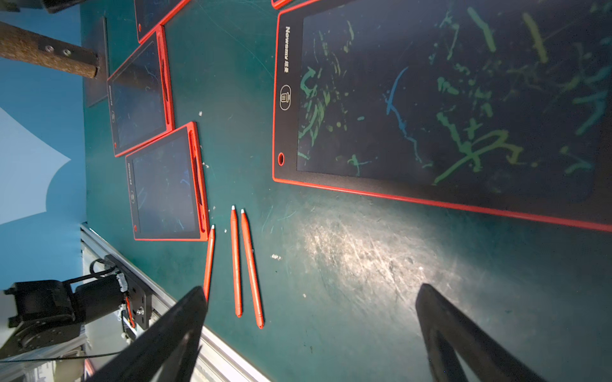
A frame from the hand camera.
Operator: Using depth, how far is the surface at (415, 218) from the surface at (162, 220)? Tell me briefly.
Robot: Around 14.1 inches, point to point.
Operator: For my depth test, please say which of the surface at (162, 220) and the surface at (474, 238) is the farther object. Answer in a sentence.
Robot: The more distant is the surface at (162, 220).
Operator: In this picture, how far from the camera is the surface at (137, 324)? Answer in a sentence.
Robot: I'd estimate 15.6 inches.
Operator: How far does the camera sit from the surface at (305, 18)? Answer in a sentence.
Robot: It's about 7.2 inches away.
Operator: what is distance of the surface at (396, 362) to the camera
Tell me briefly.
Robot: 6.2 inches or so.
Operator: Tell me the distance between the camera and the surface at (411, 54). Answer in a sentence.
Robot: Its depth is about 5.6 inches.
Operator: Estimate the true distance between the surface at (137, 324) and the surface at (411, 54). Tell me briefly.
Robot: Somewhere around 22.2 inches.
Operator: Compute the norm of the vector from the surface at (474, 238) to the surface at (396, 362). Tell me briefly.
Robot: Around 4.0 inches.
